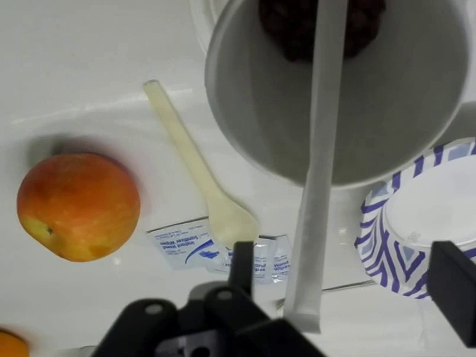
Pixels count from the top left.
**Question:** What's the red-orange apple's width?
A: 4.1 inches B: 2.1 inches C: 2.9 inches D: 5.8 inches
**Answer:** C

**Question:** Is it the red-orange apple or the cup that's farther from the camera?
A: the red-orange apple B: the cup
**Answer:** A

**Question:** Determine the distance from the cup seen at 404,77 to the red-orange apple seen at 77,192.
A: 1.9 inches B: 7.8 inches C: 3.8 inches
**Answer:** B

